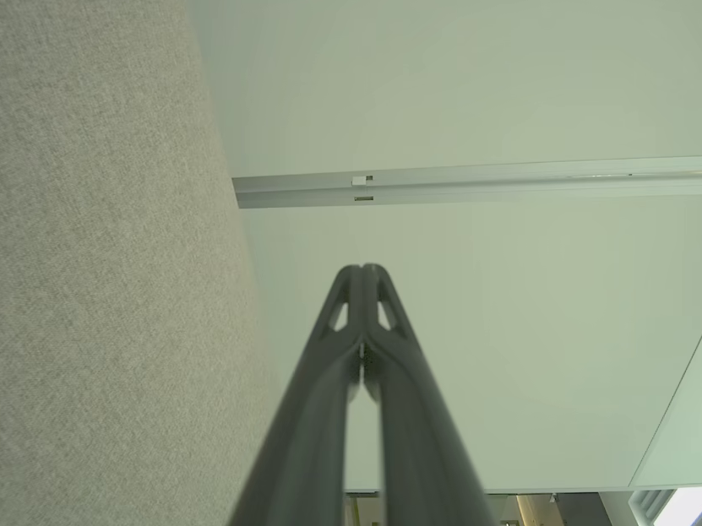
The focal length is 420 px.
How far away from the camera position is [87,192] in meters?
0.19

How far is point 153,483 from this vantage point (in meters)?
0.24

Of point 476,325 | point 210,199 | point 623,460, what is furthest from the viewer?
point 623,460

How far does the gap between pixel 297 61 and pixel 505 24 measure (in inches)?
11.73

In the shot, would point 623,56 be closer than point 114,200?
No

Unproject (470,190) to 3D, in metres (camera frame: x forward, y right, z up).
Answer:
(0.706, 0.204, 0.123)

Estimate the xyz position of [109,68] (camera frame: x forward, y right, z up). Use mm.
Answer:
(207, -124, 100)

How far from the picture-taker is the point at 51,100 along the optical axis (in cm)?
16.9

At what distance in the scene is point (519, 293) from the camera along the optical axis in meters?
0.82

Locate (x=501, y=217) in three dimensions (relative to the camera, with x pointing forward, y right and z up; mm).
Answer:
(735, 268, 80)

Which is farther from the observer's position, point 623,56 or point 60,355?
point 623,56

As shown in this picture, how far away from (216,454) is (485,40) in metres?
0.60

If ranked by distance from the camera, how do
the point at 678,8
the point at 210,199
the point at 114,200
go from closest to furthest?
the point at 114,200 → the point at 210,199 → the point at 678,8

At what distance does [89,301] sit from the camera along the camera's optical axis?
18.9 cm

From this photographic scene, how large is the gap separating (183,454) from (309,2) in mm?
577

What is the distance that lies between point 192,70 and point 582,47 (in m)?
0.53

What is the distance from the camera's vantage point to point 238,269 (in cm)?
39.0

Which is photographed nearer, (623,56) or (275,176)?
(623,56)

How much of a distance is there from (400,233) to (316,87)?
0.979 feet

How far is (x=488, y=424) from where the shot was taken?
1.04 meters

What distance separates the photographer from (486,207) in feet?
2.39

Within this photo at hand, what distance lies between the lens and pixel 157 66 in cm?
25.5

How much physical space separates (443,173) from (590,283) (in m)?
0.37
